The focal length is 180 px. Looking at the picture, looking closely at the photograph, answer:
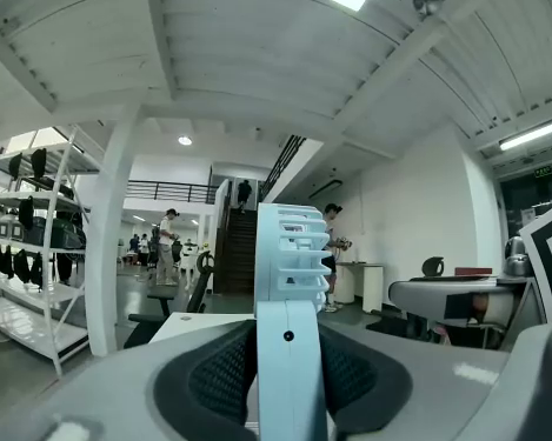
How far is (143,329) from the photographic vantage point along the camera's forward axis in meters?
1.004

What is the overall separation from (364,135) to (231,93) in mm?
1791

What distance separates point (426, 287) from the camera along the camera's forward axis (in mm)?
111

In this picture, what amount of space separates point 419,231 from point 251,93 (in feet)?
8.927

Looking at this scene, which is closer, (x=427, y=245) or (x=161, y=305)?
(x=161, y=305)

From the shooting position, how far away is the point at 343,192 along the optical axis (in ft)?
12.571

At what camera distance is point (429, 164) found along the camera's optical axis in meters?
1.929

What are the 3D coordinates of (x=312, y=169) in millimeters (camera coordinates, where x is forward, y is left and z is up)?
(3015, -631, 885)

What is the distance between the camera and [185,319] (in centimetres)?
75.3

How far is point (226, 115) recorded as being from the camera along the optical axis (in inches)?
70.23

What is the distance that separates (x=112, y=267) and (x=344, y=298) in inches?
126.81

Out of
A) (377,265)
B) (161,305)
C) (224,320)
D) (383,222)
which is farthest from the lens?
(383,222)

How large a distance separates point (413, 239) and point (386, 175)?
1.161m

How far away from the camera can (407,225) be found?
7.325 feet

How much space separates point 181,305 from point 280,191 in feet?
10.261

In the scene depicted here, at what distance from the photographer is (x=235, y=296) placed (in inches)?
117.29

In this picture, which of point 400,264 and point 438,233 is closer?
point 438,233

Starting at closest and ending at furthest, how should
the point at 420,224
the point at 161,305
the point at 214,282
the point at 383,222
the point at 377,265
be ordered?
the point at 161,305, the point at 420,224, the point at 377,265, the point at 383,222, the point at 214,282

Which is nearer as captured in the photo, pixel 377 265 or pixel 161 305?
pixel 161 305

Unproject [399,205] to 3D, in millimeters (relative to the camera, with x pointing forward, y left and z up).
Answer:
(2396, -1878, 256)

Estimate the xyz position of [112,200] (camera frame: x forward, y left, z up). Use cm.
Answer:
(128.7, 149.3, 20.8)

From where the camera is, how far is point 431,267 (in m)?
1.144

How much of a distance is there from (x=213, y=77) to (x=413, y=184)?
9.348ft
